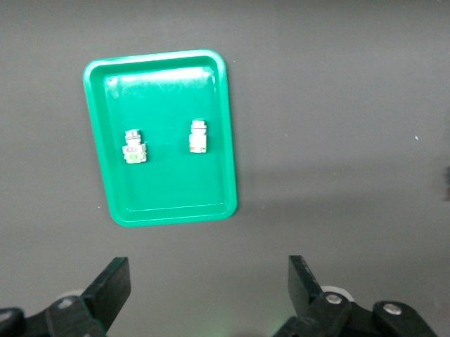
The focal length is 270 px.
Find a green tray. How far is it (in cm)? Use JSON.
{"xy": [152, 94], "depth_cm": 53.3}
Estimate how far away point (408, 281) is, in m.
0.637
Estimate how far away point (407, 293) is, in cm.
64.5
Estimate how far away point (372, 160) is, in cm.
56.4
